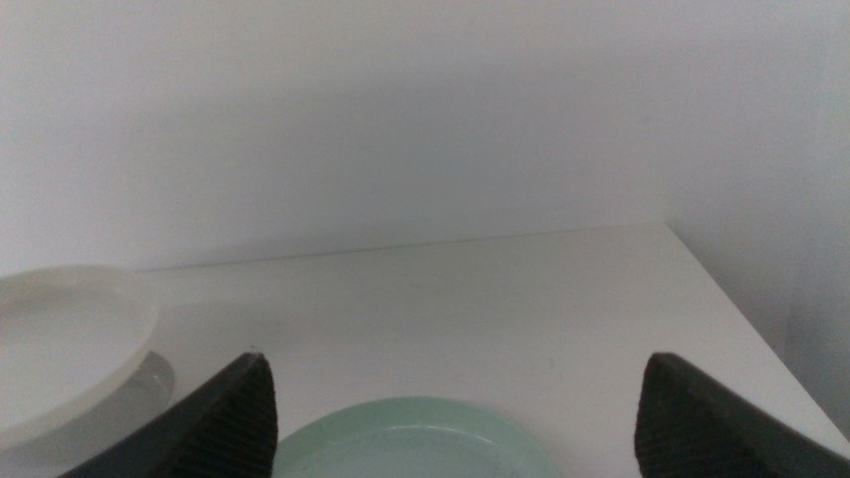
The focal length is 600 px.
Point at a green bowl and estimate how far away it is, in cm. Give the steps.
Pixel: (419, 445)
Endpoints: (288, 437), (531, 437)
Span in pixels = 531 - 288 = 243 px
Real span ~ 14.9 cm
Depth = focal length * real span / span in pixels = 600 * 14.9 / 243 = 36.8 cm
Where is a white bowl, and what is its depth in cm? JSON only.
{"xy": [67, 339], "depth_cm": 43.7}
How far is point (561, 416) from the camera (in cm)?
38.8
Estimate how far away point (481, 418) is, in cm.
37.6
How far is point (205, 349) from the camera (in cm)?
51.5
